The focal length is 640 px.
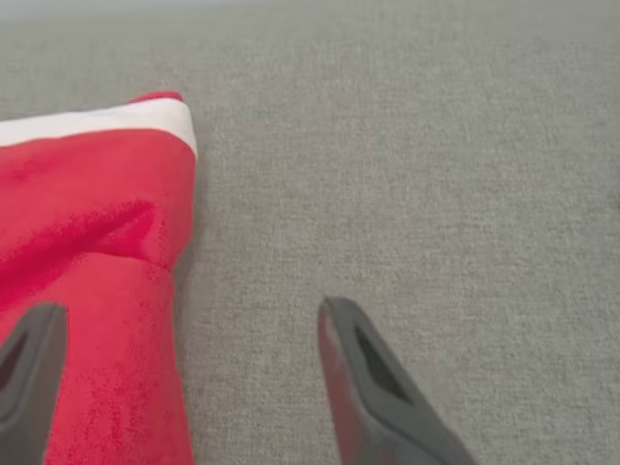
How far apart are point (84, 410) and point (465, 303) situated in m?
0.141

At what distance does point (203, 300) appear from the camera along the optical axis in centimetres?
23.9

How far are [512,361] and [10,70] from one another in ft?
0.979

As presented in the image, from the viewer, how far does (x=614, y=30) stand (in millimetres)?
346

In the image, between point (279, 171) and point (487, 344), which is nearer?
point (487, 344)

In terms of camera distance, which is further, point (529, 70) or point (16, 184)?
point (529, 70)

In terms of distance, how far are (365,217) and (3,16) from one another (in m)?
0.430

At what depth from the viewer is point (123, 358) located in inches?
7.45

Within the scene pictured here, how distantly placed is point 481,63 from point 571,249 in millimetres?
115

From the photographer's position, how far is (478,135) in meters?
0.292

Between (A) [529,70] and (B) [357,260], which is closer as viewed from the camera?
(B) [357,260]

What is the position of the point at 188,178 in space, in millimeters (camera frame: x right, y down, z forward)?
(-46, -21, 238)

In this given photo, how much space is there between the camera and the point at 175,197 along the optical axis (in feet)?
0.744

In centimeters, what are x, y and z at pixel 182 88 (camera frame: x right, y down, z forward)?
(-6.5, -7.3, 32.3)

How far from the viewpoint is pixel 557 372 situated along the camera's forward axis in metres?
0.223

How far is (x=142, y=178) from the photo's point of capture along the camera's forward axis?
0.223 m

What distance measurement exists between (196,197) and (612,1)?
248mm

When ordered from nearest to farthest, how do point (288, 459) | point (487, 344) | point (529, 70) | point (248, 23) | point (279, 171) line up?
point (288, 459)
point (487, 344)
point (279, 171)
point (529, 70)
point (248, 23)

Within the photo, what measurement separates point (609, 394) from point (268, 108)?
0.613 feet

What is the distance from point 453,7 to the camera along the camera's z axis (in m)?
0.366

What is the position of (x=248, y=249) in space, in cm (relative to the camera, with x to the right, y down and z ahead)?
(-2.5, 0.7, 25.4)

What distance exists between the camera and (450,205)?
267mm

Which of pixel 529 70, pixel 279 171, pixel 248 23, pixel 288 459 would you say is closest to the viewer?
pixel 288 459
